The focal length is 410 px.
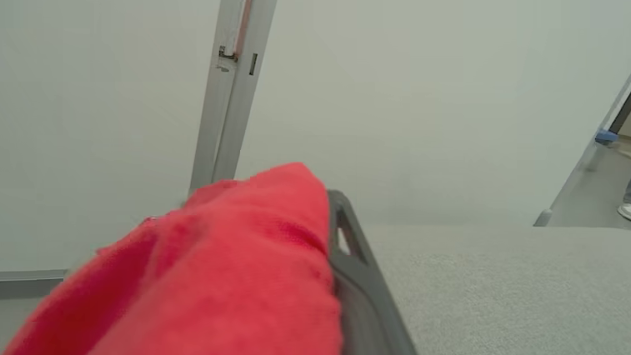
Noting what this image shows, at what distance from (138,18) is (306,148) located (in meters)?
0.355

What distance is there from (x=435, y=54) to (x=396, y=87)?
0.313 ft

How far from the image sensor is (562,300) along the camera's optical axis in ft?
1.642

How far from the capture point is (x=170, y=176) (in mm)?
687

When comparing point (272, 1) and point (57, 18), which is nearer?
point (57, 18)

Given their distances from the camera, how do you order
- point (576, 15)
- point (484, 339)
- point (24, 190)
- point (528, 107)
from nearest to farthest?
point (484, 339)
point (24, 190)
point (576, 15)
point (528, 107)

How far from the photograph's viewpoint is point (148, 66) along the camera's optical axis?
1.930 feet

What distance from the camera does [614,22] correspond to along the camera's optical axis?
91.0 centimetres

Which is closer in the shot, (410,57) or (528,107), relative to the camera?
(410,57)

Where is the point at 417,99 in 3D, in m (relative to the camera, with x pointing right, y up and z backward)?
(0.199, 0.152, -0.806)

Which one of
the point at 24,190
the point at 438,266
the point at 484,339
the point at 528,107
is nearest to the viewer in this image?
the point at 484,339

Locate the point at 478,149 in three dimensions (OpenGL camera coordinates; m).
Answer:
(0.374, 0.064, -0.950)

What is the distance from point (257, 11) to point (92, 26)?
23.2cm

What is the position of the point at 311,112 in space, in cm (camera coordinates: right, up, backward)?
(-0.8, 11.5, -73.2)

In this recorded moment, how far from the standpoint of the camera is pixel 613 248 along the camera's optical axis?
2.310 ft

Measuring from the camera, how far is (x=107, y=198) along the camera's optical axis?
26.12 inches

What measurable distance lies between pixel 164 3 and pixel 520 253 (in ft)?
2.007

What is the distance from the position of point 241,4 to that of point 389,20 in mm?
256

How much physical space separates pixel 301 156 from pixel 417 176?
293mm

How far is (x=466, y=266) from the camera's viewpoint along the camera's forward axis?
0.515 m

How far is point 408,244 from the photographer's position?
0.527m

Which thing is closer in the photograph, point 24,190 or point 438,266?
point 438,266

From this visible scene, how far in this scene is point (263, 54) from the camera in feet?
2.119
